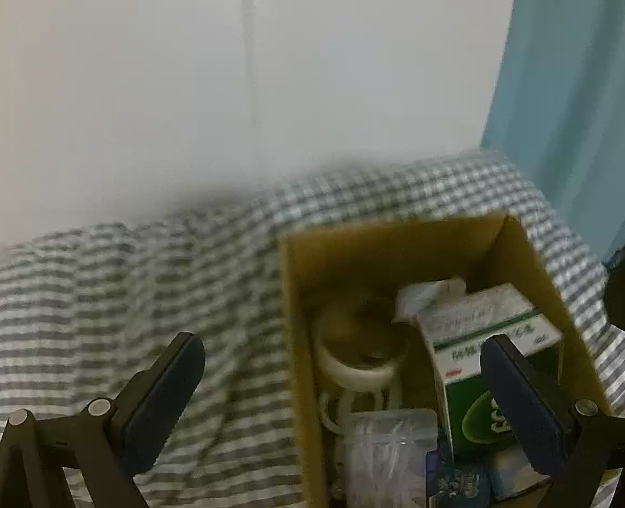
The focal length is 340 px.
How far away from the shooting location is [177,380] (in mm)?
90

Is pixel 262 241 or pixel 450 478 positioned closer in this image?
pixel 450 478

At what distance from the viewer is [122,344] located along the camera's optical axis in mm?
295

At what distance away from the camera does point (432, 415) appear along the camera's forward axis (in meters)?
0.179

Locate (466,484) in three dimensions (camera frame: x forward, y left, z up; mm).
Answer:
(182, -106, -170)

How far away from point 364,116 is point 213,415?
1.161 feet

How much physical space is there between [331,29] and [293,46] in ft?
0.141

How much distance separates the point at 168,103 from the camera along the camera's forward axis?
0.982ft

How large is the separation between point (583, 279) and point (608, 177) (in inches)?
28.11

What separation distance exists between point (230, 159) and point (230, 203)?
60mm

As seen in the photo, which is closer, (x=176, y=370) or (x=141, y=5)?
(x=176, y=370)

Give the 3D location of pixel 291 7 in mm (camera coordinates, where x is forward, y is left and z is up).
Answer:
(260, 26, 236)

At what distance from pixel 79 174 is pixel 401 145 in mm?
407

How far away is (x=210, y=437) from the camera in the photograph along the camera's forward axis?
250 mm

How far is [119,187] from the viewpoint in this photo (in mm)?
348

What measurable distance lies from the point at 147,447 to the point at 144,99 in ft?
1.077

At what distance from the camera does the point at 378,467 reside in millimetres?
169

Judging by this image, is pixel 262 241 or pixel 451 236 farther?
pixel 262 241

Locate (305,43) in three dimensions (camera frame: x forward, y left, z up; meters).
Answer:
(0.292, 0.011, 0.212)

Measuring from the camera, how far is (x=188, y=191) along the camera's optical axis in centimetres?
38.2

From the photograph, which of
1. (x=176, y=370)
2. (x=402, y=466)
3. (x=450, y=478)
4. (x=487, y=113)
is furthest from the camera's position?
(x=487, y=113)

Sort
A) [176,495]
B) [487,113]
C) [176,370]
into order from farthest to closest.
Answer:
[487,113]
[176,495]
[176,370]

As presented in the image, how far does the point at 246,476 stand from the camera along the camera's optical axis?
227 mm
